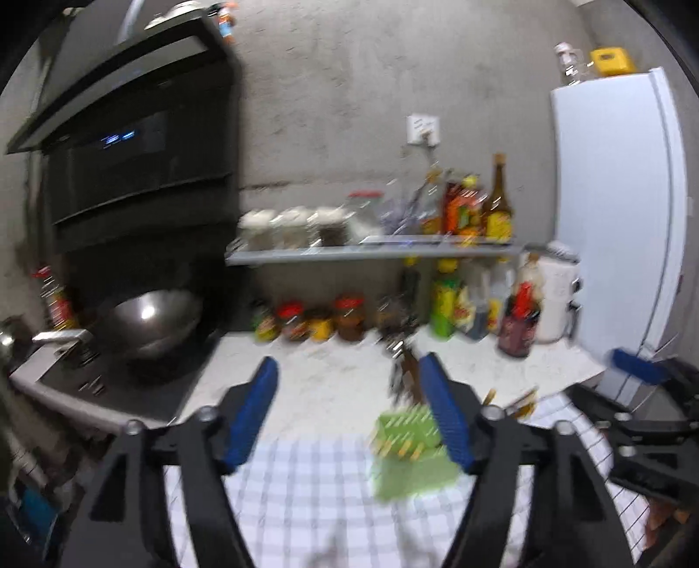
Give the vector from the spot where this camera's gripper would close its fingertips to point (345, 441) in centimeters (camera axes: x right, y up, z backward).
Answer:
(-0.6, -23.6, -31.7)

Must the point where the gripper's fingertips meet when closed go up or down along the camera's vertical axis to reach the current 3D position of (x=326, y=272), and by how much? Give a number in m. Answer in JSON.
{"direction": "up", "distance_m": 0.099}

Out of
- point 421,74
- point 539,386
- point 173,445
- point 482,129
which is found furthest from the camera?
point 482,129

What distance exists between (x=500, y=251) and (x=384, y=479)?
631 mm

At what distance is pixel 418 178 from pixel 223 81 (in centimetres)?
61.6

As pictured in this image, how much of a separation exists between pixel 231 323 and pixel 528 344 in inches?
35.47

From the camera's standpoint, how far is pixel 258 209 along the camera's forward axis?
0.700 meters

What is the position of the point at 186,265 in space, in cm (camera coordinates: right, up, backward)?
(-49.1, 8.9, -70.7)

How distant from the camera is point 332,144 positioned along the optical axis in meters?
0.652

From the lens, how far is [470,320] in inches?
29.47

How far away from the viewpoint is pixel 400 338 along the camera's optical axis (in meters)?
0.743

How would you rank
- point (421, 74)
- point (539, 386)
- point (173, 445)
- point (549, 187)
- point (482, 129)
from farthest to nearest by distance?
point (549, 187) → point (482, 129) → point (421, 74) → point (539, 386) → point (173, 445)

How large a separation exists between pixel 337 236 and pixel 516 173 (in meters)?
0.645

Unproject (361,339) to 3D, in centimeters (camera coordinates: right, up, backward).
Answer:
(3.8, -13.3, -79.4)

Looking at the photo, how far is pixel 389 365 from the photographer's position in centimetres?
68.0

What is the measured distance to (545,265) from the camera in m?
0.621

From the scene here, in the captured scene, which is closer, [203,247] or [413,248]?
[413,248]

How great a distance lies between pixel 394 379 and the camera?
61.1 centimetres

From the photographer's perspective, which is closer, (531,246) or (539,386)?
(539,386)

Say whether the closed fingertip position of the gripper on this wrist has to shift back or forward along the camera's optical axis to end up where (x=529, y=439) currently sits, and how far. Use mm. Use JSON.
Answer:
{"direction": "back", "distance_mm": 69}

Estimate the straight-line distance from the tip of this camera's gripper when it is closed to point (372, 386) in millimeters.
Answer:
505

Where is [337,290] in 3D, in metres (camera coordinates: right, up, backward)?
(-0.034, 0.012, -0.800)

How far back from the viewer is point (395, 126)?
2.107ft

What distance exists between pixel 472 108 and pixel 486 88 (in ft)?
0.364

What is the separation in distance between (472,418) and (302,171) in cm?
72.5

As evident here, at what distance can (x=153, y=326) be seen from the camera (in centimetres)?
65.1

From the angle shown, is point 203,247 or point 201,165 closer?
point 201,165
